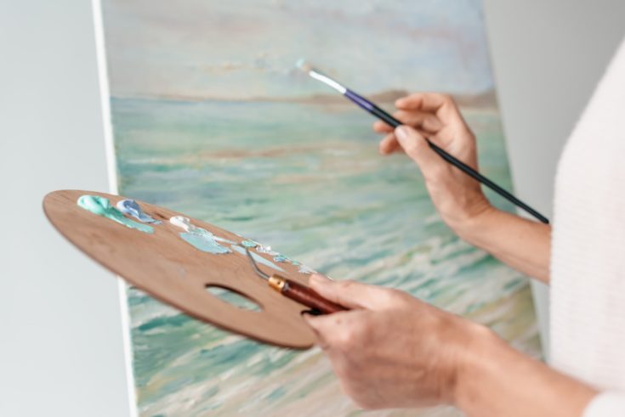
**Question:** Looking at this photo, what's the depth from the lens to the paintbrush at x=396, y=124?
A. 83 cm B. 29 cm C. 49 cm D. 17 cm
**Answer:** A

